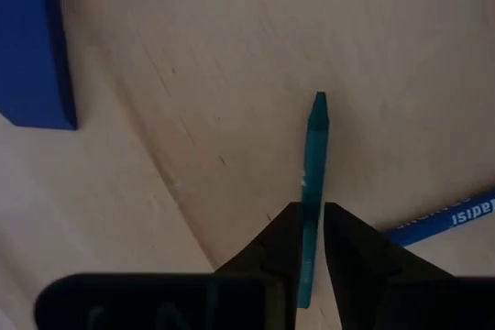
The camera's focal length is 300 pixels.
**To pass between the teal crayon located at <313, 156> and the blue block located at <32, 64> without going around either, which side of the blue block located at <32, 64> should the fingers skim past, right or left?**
right

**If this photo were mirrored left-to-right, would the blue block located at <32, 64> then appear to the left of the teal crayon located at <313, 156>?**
no

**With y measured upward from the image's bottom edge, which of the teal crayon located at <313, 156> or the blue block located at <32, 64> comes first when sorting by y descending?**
the blue block

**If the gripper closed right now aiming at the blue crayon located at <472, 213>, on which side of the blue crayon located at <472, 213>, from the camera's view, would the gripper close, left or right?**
left

